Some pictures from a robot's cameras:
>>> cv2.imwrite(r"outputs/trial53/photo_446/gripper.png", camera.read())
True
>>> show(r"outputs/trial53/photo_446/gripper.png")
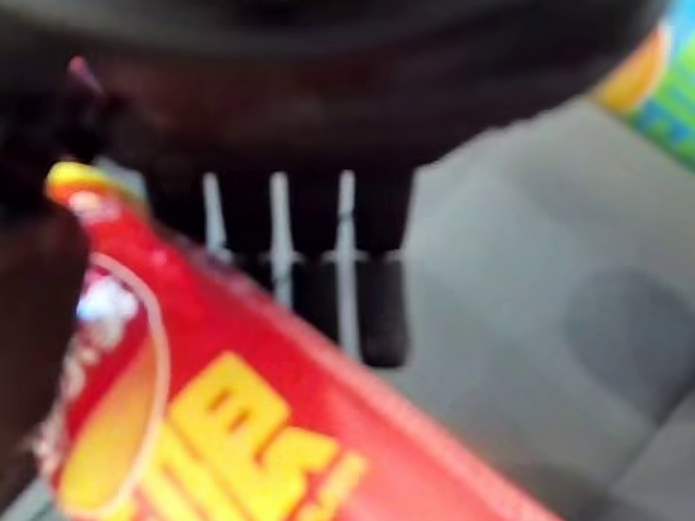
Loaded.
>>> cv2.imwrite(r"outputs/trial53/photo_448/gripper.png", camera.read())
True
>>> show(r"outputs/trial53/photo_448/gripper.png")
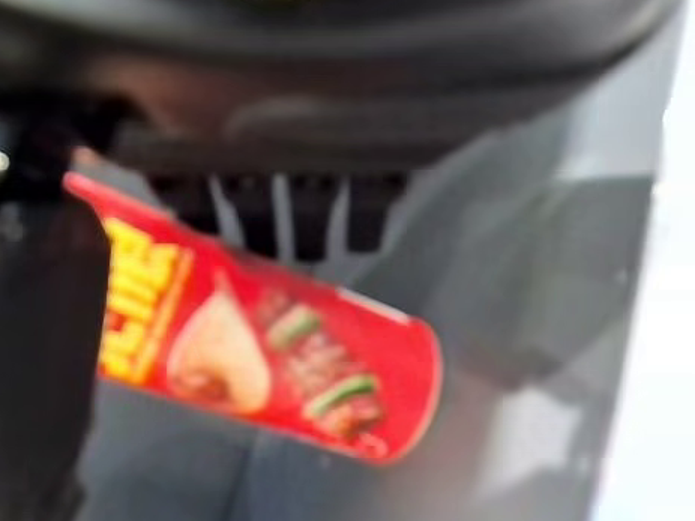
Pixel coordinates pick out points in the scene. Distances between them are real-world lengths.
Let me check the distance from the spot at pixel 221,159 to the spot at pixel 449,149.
Going straight from the spot at pixel 221,159 to the spot at pixel 449,149 covers 3.6 cm.
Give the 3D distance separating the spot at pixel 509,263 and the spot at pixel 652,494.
As the crow flies, the spot at pixel 509,263 to the spot at pixel 652,494 is 9.9 cm.
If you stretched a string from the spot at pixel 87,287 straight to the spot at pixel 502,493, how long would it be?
The real-world distance between the spot at pixel 87,287 and the spot at pixel 502,493 is approximately 15.8 cm.
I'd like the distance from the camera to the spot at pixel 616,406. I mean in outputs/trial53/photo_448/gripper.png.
The spot at pixel 616,406 has a depth from the camera of 14.0 cm.
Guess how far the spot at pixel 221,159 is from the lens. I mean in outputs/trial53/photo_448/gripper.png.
The spot at pixel 221,159 lies at roughly 7.3 cm from the camera.
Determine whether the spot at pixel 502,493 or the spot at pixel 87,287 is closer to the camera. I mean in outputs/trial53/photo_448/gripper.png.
Weighing the spot at pixel 502,493 against the spot at pixel 87,287 for camera distance, the nearer is the spot at pixel 87,287.
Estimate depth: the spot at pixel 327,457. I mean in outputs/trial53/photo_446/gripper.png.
From where the picture was taken, the spot at pixel 327,457 is about 8.0 cm away.
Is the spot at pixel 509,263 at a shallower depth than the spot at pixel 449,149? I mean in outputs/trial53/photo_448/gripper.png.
No
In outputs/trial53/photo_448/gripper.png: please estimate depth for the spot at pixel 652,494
Relative to the camera, the spot at pixel 652,494 sits at a depth of 12.3 cm.
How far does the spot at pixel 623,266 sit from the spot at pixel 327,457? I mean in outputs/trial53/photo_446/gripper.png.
The spot at pixel 327,457 and the spot at pixel 623,266 sit about 26.6 cm from each other.
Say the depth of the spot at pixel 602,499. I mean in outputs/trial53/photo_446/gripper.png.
Looking through the camera, the spot at pixel 602,499 is about 24.6 cm away.
